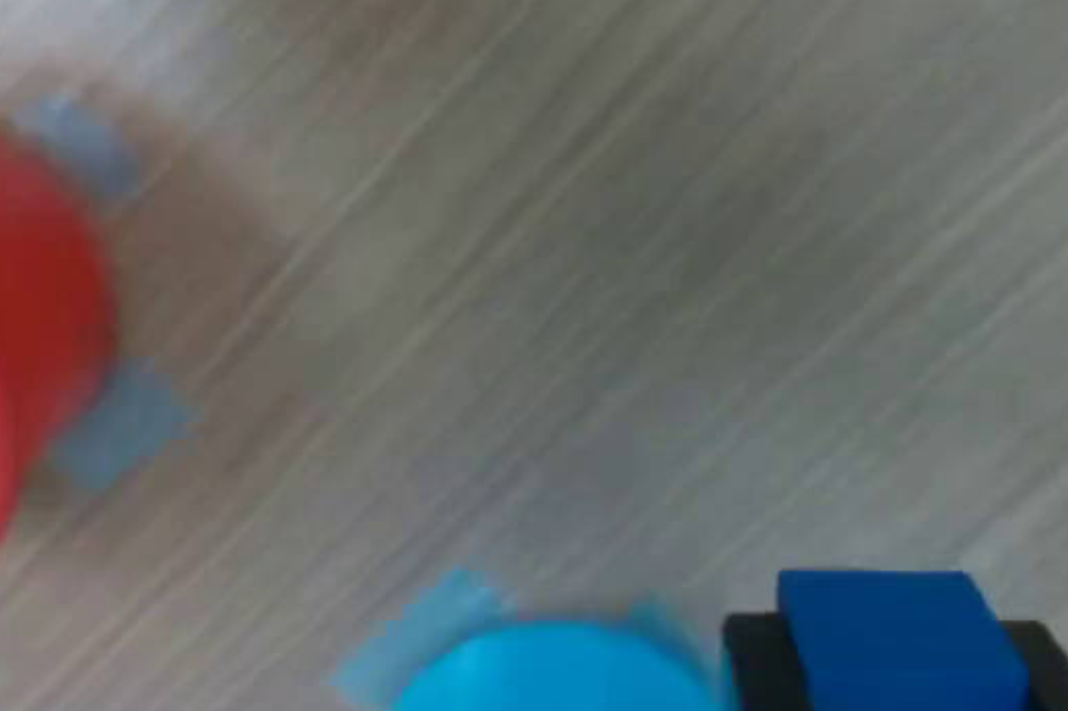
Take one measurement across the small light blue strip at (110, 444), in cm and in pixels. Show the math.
Real size ≈ 3.0 cm
Opposite edges: (78, 483), (164, 382)
Size in pixels = √((164 - 78)² + (483 - 382)²) = 133 px
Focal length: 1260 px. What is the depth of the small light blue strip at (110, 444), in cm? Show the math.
Depth = focal length × real size / size in pixels = 1260 × 3.0 / 133 = 28.4 cm
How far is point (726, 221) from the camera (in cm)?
26.5
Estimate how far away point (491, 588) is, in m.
0.29
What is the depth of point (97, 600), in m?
0.28
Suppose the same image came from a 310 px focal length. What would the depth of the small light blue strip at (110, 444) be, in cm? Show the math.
Depth = focal length × real size / size in pixels = 310 × 3.0 / 133 = 7.0 cm
